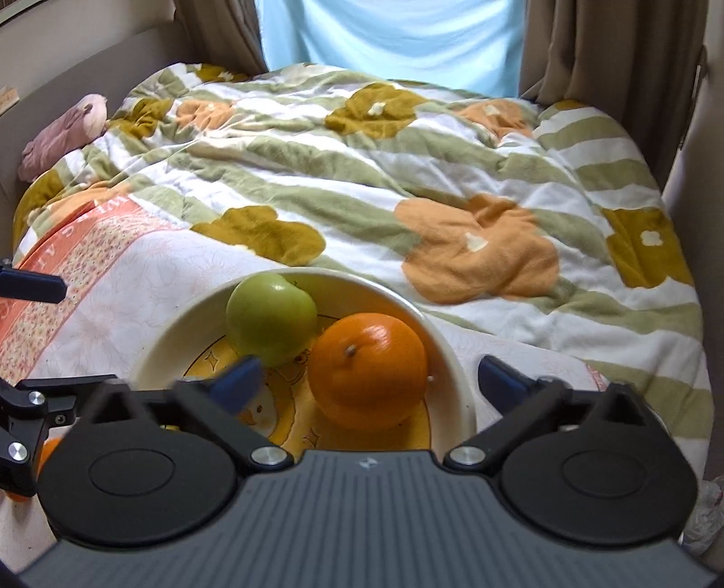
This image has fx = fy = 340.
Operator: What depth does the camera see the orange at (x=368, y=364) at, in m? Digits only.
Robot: 0.146
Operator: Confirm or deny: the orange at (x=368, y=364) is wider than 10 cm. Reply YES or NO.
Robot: NO.
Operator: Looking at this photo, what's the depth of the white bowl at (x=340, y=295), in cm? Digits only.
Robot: 20.8
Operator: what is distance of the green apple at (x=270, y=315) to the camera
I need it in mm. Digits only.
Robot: 176
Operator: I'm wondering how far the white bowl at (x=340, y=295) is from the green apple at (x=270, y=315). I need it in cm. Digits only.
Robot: 4.9
